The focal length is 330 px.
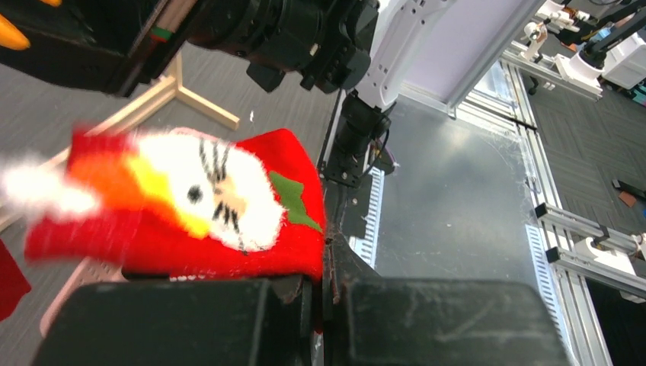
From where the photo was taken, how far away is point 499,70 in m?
1.126

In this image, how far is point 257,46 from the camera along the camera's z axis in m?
0.182

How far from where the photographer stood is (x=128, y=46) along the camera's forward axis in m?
0.111

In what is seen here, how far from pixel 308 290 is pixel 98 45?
10.1 cm

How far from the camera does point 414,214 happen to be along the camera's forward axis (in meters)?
0.632

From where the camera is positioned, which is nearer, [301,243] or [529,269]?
[301,243]

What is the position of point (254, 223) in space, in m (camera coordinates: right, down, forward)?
(-0.020, 0.011, 0.098)

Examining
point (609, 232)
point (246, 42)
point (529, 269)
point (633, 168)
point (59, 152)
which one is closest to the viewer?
point (246, 42)

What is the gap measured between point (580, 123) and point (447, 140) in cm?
324.0

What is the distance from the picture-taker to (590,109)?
3.413m

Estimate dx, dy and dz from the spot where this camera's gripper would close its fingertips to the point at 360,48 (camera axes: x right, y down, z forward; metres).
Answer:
(0.031, -0.122, 0.101)

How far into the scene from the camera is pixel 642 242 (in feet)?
2.464

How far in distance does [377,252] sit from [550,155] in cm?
272.7

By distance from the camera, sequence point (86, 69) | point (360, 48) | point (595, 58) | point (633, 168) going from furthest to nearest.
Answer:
1. point (633, 168)
2. point (595, 58)
3. point (360, 48)
4. point (86, 69)

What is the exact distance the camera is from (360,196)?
0.615m

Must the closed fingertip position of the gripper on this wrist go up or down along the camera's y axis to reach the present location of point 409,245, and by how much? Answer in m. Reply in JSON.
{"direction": "down", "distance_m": 0.089}

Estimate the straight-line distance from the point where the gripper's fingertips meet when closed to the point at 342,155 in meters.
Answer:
0.499

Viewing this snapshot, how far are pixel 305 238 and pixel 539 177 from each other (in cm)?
92.2

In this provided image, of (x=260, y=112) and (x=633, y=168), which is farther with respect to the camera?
(x=633, y=168)

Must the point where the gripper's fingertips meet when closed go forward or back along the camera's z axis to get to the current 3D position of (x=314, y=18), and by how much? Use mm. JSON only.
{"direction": "forward", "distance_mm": 49}

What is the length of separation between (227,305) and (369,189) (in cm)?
60.6

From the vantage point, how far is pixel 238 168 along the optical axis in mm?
107

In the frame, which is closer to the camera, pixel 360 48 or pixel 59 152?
pixel 360 48

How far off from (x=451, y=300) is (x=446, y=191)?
709 millimetres

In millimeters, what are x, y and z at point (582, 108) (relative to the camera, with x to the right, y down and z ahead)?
(2687, -791, 3366)

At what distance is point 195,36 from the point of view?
0.152m

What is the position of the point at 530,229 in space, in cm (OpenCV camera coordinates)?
(45.2, 9.7, 71.0)
